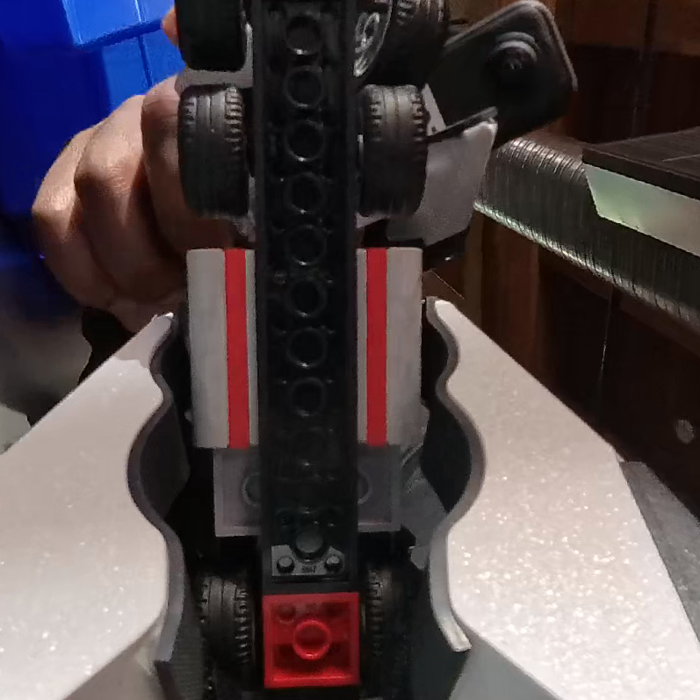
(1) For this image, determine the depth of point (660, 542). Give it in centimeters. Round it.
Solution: Around 8 centimeters.
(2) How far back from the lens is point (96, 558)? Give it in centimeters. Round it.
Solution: Around 8 centimeters.
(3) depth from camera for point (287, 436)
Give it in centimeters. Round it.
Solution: Around 11 centimeters.
